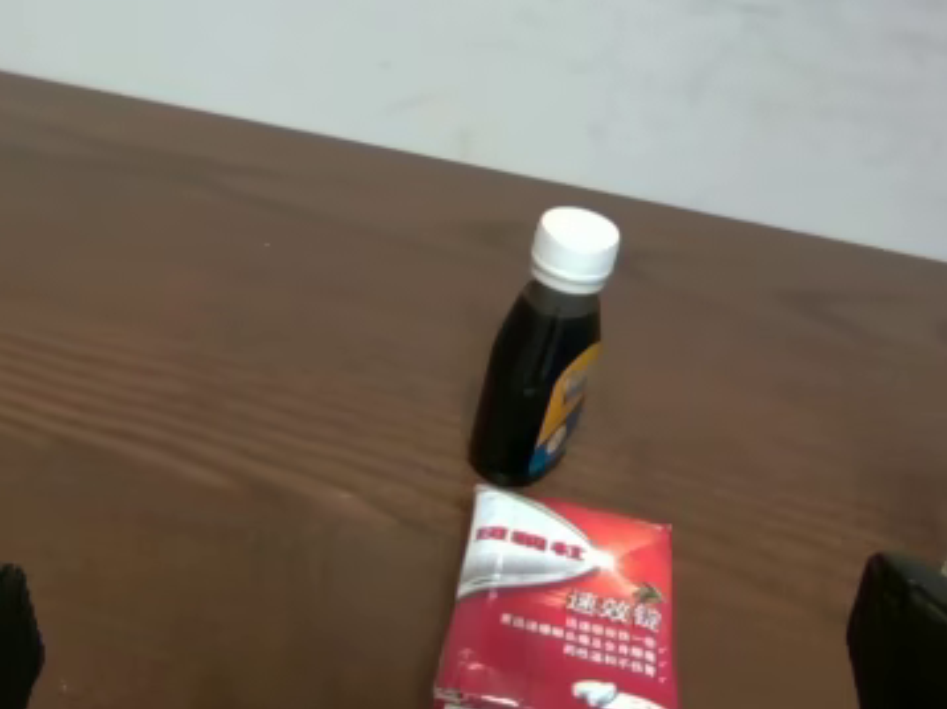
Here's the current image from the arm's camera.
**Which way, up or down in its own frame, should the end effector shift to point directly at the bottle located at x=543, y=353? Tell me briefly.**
The gripper should go down.

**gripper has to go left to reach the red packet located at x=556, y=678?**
Nope

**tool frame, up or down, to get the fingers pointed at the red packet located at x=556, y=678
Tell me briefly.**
It's down in the gripper's frame.

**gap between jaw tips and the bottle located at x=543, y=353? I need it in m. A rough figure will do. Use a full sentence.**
The straight-line distance between the gripper tips and the bottle located at x=543, y=353 is 0.23 m.

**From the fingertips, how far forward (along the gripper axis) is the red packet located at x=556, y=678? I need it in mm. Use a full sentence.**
Depth-wise, along the approach, the red packet located at x=556, y=678 lies in front of the fingers by 97 mm.

